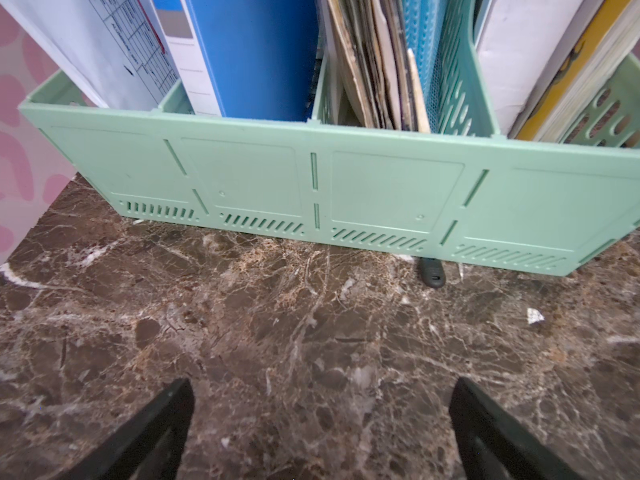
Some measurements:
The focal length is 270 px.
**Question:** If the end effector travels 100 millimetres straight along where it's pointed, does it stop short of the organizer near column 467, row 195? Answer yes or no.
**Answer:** No.

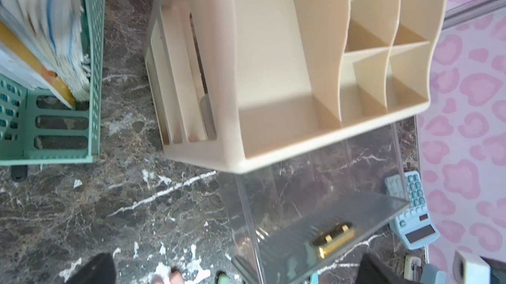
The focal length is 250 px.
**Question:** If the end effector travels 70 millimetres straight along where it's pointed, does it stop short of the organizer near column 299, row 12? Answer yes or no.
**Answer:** Yes.

